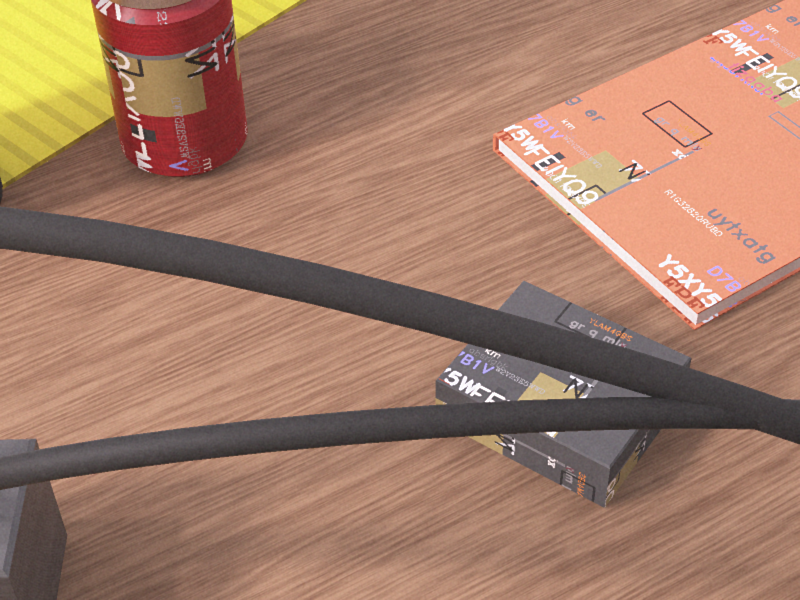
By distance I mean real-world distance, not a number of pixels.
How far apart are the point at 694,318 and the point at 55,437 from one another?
293 mm

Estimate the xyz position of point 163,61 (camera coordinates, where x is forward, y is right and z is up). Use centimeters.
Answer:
(68.8, -11.2, 11.3)

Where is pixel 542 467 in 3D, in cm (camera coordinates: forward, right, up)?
(60.7, 6.0, -7.0)

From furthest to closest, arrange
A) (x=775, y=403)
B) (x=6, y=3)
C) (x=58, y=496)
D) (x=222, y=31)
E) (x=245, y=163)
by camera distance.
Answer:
(x=6, y=3)
(x=245, y=163)
(x=222, y=31)
(x=58, y=496)
(x=775, y=403)

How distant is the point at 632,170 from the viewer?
28.66 inches

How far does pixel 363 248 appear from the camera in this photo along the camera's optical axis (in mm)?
709

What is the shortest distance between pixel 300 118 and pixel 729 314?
0.255 m

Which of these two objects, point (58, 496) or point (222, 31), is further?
point (222, 31)

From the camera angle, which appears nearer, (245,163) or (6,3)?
(245,163)

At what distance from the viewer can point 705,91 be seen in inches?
30.34

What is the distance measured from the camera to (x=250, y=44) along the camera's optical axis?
0.827 metres

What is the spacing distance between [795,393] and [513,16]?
0.307 metres

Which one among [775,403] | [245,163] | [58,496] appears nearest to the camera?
[775,403]

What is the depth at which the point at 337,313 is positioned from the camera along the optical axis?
0.679m

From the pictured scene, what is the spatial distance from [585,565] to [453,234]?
0.653 ft

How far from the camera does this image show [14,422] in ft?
2.092

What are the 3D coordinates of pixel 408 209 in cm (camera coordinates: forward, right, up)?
(72.8, 0.4, 4.6)

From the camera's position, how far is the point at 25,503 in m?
0.529

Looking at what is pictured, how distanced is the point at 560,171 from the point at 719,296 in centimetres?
11.1

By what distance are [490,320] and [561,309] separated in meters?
0.222

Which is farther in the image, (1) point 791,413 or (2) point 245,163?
(2) point 245,163

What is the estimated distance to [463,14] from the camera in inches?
33.19

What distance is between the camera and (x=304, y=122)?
777mm
